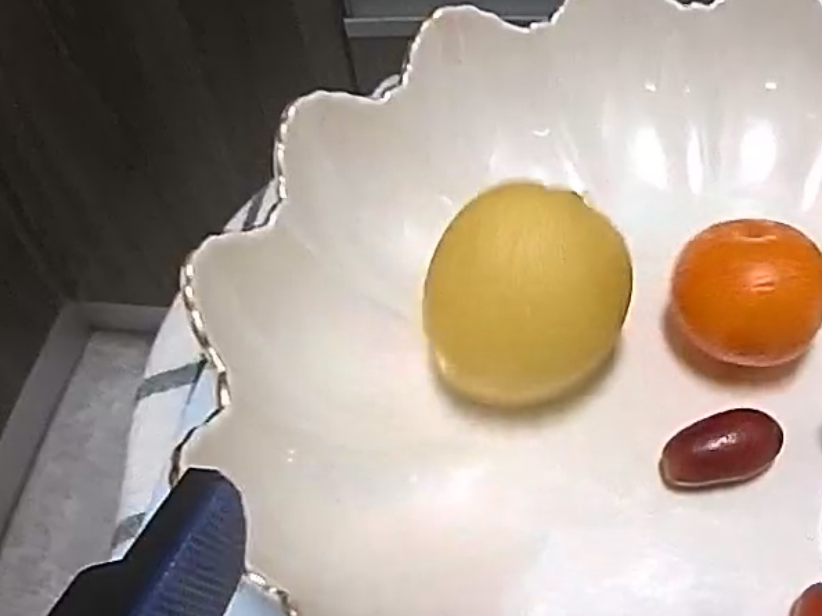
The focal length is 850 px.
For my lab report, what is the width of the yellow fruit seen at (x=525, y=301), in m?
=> 0.05 meters
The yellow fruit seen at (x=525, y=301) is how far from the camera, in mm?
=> 209 millimeters
